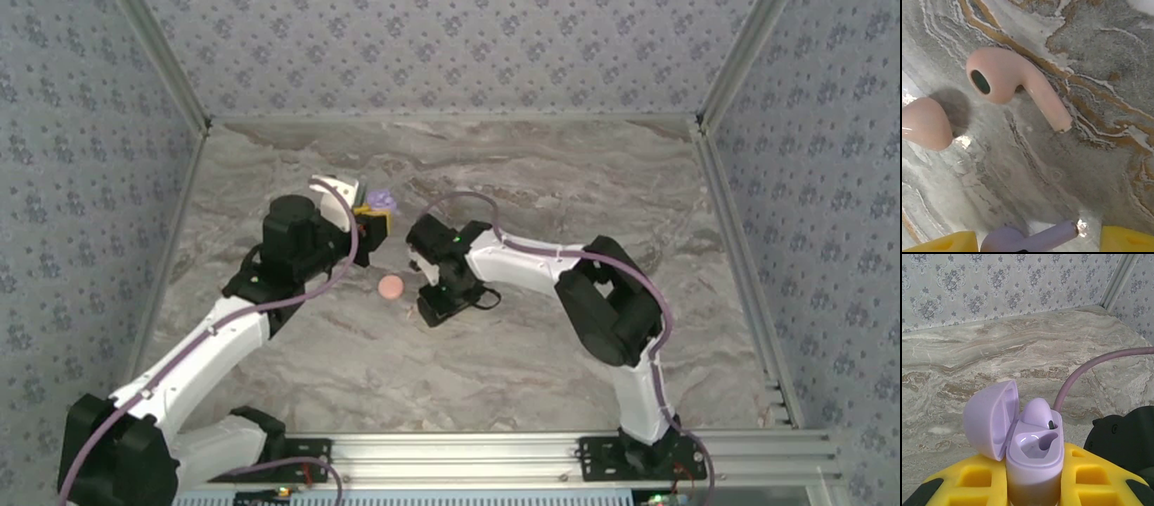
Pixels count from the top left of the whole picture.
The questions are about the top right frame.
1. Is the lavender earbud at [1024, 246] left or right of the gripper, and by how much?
Left by 0.5 cm.
